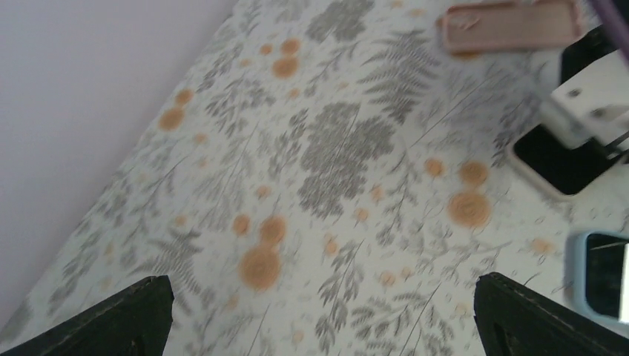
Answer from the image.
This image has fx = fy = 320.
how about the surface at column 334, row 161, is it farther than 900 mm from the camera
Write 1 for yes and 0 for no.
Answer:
0
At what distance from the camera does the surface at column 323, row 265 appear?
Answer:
323 mm.
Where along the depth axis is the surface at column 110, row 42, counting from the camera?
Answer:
398 mm.
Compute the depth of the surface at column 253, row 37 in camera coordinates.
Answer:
503 mm.
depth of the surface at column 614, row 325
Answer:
248 mm.
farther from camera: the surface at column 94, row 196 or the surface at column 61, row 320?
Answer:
The surface at column 94, row 196.
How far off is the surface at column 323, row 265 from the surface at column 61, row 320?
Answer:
307 mm.
